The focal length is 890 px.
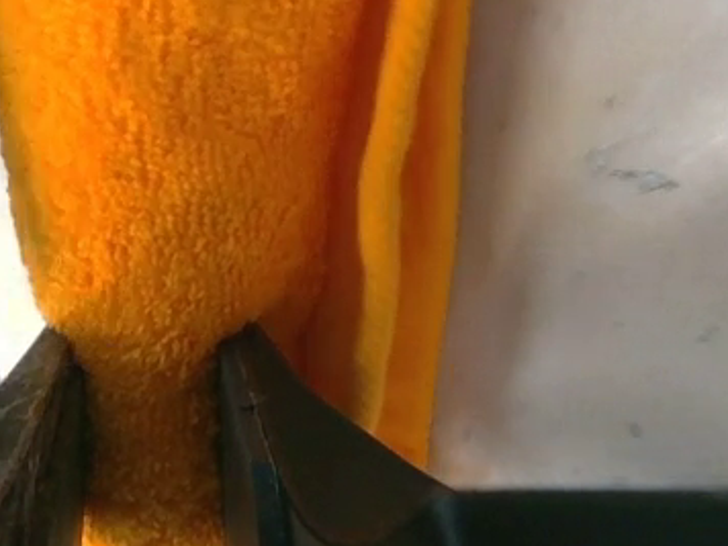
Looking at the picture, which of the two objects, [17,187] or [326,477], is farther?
[17,187]

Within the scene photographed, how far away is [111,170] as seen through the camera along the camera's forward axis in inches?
4.09

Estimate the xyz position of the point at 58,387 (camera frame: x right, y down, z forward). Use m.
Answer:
(-0.037, 0.014, 0.105)

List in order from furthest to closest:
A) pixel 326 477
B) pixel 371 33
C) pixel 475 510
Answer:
pixel 371 33 > pixel 326 477 > pixel 475 510

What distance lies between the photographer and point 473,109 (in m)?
0.127

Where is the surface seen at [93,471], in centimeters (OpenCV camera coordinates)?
(-3.9, 2.9, 12.5)

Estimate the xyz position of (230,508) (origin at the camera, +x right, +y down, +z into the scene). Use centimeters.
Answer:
(-1.7, 2.9, 10.9)

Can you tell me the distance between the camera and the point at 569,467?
0.133 metres

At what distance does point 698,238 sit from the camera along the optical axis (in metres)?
0.112

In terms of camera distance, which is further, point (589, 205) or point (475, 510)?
point (589, 205)

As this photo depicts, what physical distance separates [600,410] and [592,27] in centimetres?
5.0

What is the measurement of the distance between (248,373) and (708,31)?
65mm

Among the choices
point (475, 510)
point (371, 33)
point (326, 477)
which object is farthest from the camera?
point (371, 33)

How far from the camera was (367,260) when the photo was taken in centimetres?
12.0

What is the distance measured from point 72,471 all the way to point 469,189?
0.227 feet

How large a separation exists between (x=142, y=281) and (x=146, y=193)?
0.040ft

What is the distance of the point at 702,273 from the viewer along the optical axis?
0.112 meters

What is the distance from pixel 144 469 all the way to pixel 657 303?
71 mm

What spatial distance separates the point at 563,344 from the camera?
0.128 metres

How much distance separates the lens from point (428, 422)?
0.144 m

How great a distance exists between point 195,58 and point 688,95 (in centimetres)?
5.6

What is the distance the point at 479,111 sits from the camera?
0.127 m

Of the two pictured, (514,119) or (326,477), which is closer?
(326,477)
